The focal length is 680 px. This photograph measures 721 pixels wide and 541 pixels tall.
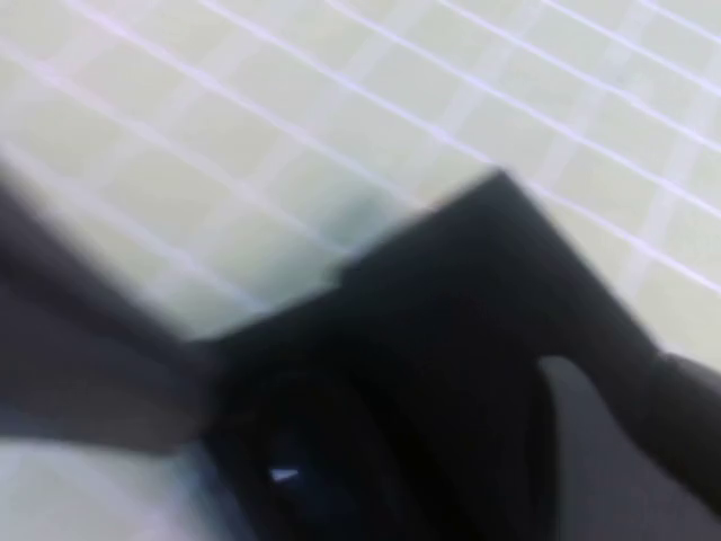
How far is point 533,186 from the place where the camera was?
28.9cm

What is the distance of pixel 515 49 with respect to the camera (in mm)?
340

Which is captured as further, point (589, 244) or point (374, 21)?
point (374, 21)

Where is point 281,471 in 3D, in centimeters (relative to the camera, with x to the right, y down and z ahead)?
(-2.1, 5.1, 18.7)

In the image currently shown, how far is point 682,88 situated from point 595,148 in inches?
2.84

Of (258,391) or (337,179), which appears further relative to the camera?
(337,179)

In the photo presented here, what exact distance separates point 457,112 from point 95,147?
15.4 cm

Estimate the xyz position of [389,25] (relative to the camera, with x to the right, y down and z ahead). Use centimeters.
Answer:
(1.5, -12.6, 33.4)

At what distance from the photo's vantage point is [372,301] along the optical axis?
0.649 feet

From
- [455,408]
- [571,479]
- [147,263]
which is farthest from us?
[147,263]

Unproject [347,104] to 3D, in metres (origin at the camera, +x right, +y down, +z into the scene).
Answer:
(-0.005, -0.078, 0.296)

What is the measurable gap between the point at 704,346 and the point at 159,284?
0.652 feet

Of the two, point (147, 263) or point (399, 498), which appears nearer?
point (399, 498)

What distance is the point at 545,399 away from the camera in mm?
100

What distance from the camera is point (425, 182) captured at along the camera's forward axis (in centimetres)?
27.7

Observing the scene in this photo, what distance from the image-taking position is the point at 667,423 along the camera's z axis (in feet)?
0.370

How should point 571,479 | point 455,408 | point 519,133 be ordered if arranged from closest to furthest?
1. point 571,479
2. point 455,408
3. point 519,133

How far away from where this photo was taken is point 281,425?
192 mm

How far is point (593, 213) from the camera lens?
28.6 cm

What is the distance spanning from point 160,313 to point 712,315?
0.203 m

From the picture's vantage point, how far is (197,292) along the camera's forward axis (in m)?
0.239

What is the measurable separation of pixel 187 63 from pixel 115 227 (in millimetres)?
92
